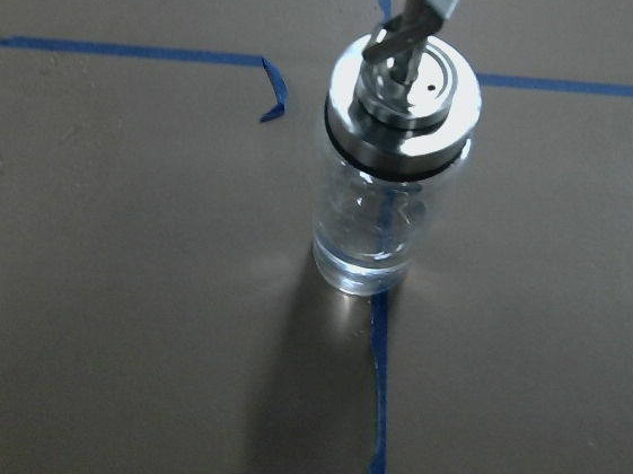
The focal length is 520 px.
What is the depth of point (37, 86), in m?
0.342
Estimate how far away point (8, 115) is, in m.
0.332
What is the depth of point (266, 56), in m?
0.371
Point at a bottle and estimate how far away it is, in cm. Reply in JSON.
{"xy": [402, 110], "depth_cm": 16.6}
